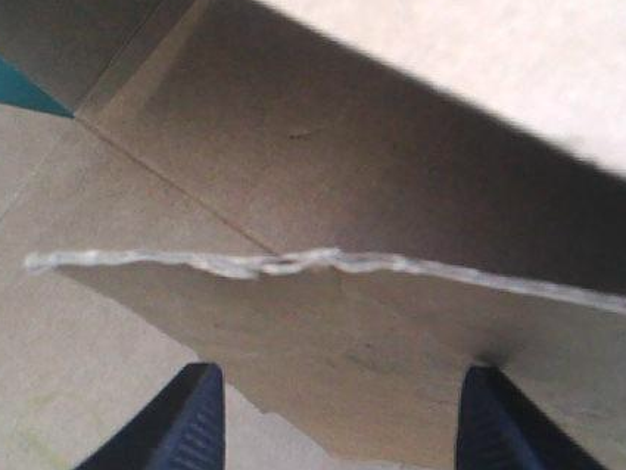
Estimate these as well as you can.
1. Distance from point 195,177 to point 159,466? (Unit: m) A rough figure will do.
0.25 m
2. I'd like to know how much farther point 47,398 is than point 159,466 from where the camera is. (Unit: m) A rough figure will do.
0.23 m
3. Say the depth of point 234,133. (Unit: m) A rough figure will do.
0.33 m
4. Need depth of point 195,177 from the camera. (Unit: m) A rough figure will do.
0.33 m
